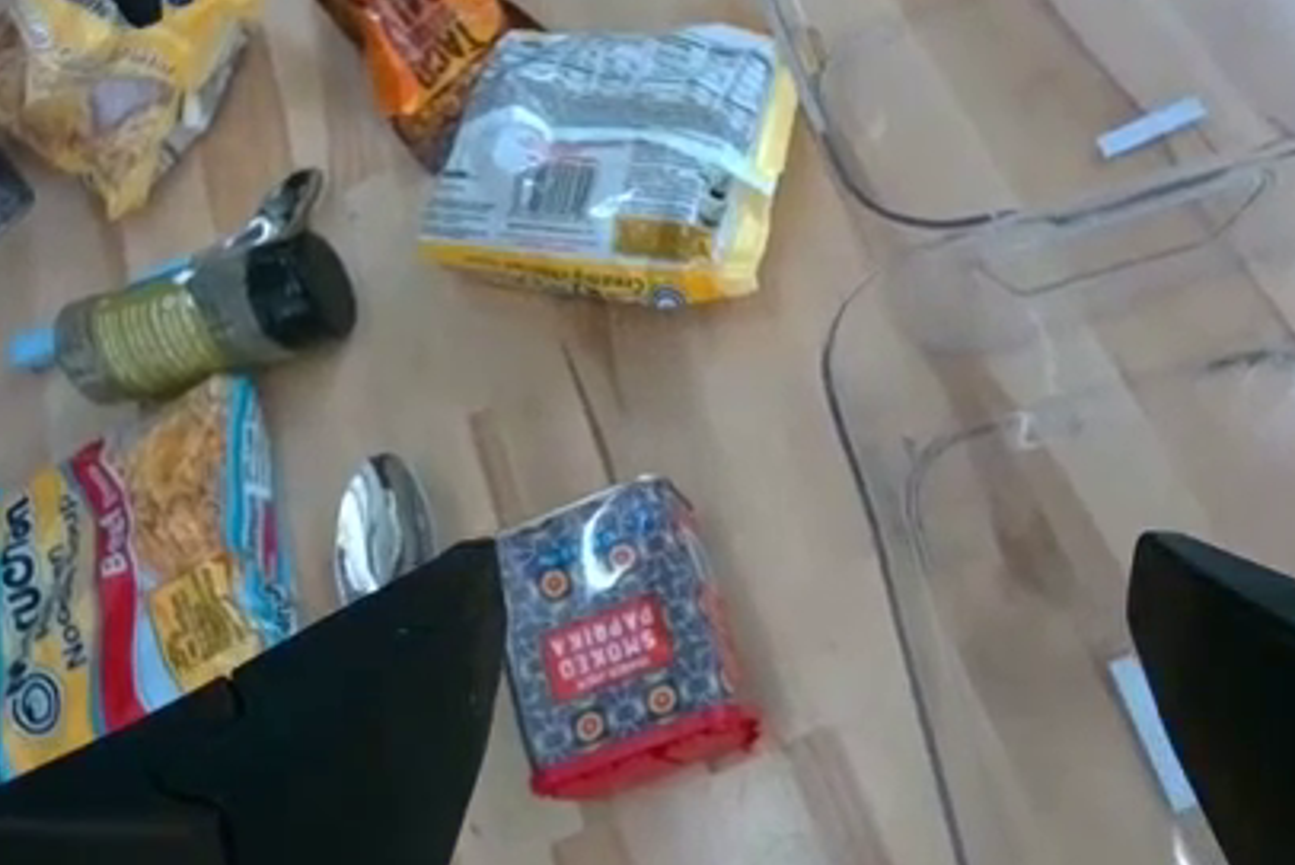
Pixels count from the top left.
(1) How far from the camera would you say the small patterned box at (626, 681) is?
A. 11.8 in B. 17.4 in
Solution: A
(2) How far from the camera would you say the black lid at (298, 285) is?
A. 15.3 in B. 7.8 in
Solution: A
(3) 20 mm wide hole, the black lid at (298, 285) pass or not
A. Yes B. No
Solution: B
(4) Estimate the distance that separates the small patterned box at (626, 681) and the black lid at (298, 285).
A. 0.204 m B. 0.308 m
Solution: A
